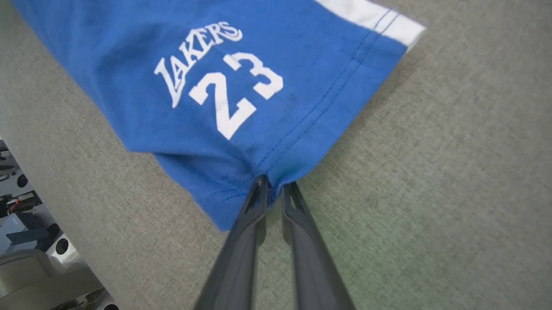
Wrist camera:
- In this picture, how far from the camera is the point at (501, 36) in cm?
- 12.2 centimeters
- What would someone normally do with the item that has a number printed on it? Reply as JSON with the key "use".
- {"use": "wearing as sports clothing"}
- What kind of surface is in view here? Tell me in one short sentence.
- It is a plain, flat, greyish-beige surface.
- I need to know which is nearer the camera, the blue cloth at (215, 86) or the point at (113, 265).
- the blue cloth at (215, 86)
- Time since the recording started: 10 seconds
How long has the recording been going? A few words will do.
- 10 seconds
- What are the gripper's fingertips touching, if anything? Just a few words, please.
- A blue Lakers garment
